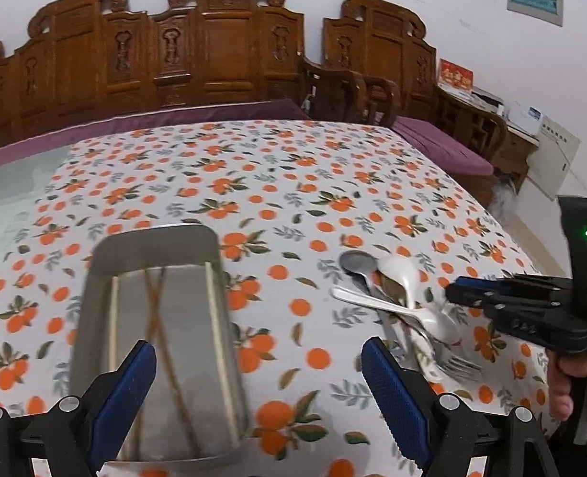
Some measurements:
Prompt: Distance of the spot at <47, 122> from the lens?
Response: Around 928mm.

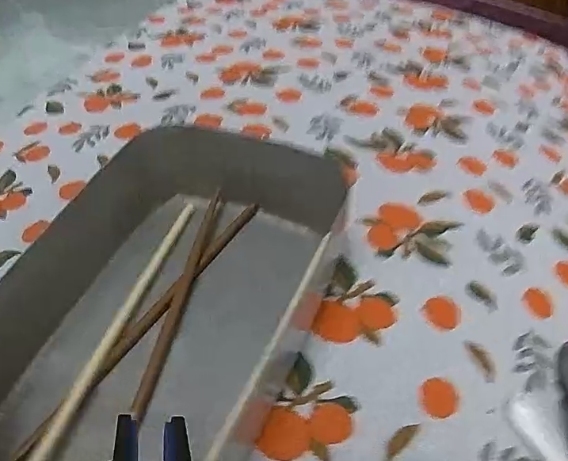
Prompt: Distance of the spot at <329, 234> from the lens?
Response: Around 207mm.

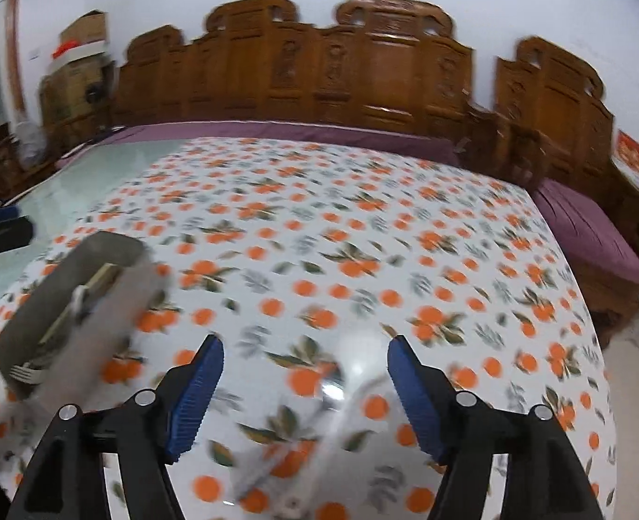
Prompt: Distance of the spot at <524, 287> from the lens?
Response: Around 299mm.

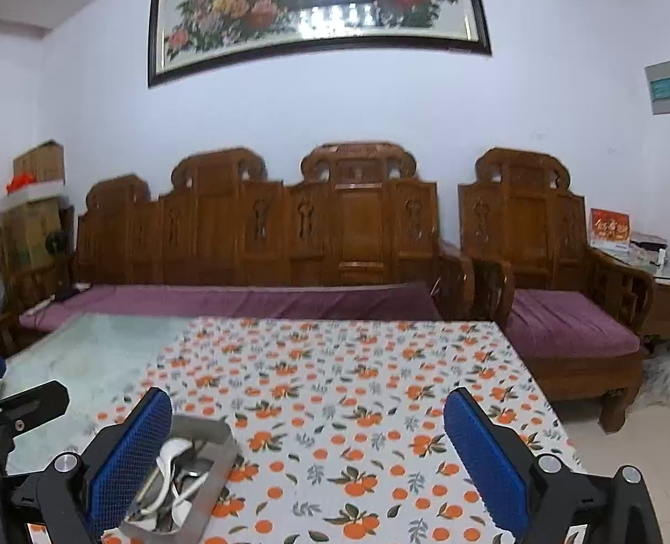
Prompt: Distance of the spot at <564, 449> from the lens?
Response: Around 388mm.

